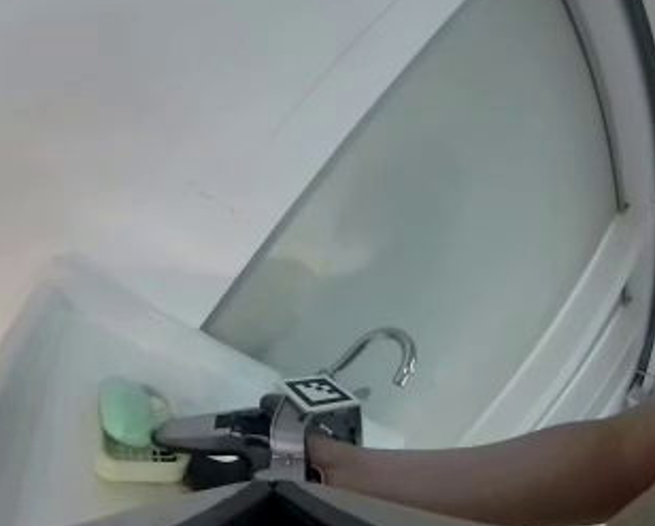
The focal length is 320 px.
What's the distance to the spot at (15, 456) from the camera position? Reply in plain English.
From where the picture was taken, the spot at (15, 456) is about 13.1 cm away.
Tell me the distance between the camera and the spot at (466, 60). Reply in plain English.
The distance between the camera and the spot at (466, 60) comes out to 82.8 cm.
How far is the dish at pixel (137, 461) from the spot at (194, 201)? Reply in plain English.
The straight-line distance between the dish at pixel (137, 461) and the spot at (194, 201) is 36.4 cm.
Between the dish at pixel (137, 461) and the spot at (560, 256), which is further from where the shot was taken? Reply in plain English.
In terms of distance to the camera, between the spot at (560, 256) and the dish at pixel (137, 461) the larger belongs to the spot at (560, 256).
